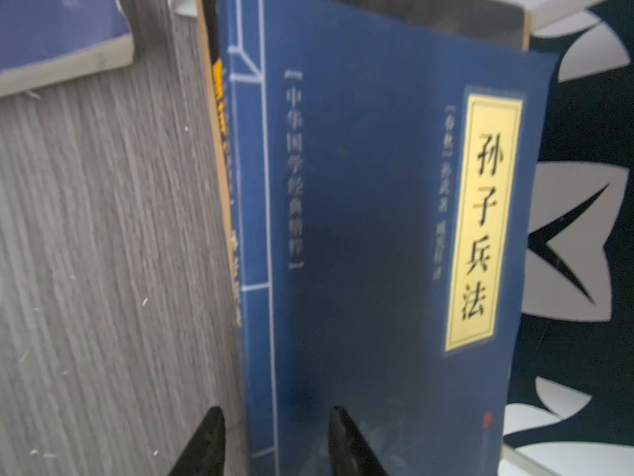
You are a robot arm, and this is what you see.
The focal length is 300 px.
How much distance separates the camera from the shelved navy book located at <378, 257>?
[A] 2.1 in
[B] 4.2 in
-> B
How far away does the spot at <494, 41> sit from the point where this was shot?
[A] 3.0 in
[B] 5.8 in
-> B
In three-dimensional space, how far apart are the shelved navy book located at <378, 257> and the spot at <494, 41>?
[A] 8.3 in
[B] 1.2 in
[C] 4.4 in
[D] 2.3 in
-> C
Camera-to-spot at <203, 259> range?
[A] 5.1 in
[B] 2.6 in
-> A
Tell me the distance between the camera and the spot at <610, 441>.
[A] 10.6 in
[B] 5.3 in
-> A
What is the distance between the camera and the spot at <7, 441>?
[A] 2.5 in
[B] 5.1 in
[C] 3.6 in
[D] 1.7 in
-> C
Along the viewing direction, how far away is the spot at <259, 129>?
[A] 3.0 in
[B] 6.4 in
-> A
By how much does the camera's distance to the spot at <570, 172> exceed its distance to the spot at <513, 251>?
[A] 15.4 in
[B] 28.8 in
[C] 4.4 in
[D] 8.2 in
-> C
